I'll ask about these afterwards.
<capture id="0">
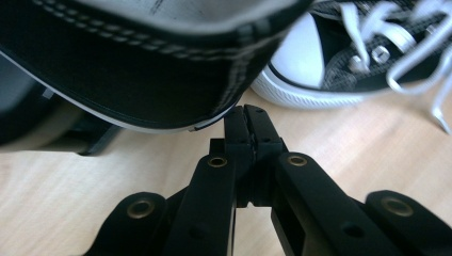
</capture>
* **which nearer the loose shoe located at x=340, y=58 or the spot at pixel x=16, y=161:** The loose shoe located at x=340, y=58
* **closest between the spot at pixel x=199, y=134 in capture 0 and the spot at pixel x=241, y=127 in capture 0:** The spot at pixel x=241, y=127 in capture 0
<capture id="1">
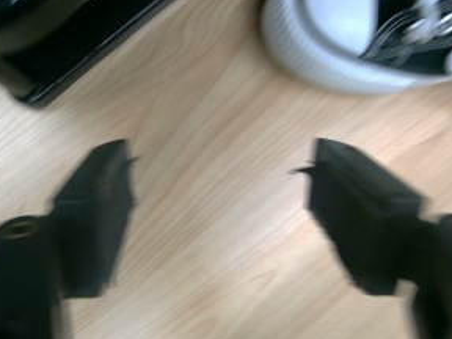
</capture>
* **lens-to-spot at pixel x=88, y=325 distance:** 204 millimetres
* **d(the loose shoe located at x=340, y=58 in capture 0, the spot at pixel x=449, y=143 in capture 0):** 137 millimetres
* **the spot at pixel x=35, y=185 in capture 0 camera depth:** 202 millimetres
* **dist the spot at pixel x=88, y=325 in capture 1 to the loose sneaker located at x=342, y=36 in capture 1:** 223 millimetres
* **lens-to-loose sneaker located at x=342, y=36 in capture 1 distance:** 185 millimetres
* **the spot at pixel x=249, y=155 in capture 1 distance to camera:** 221 millimetres
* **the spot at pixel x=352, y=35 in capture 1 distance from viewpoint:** 184 millimetres
